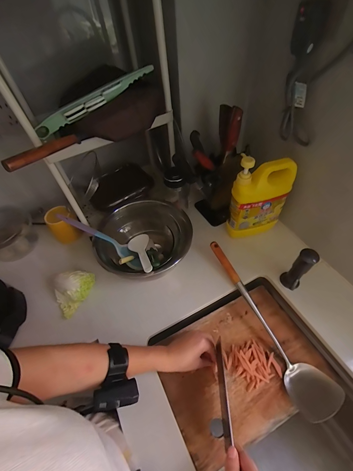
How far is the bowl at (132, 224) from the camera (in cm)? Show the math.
Opposite edges: (91, 238), (192, 238)
Actual size ≈ 27.7 cm
Size in pixels = 192 − 91 = 101 px
Focal length ≈ 220 px
Depth = focal length × actual size / size in pixels = 220 × 27.7 / 101 = 60.3 cm
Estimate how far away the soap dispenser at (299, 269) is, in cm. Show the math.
Opposite edges: (315, 250), (284, 287)
Actual size ≈ 10.9 cm
Size in pixels = √((315 − 284)² + (287 − 250)²) = 48 px
Depth = focal length × actual size / size in pixels = 220 × 10.9 / 48 = 50.0 cm
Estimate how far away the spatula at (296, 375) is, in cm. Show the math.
Opposite edges: (210, 244), (345, 400)
Actual size ≈ 47.8 cm
Size in pixels = √((345 − 210)² + (400 − 244)²) = 206 px
Depth = focal length × actual size / size in pixels = 220 × 47.8 / 206 = 51.0 cm
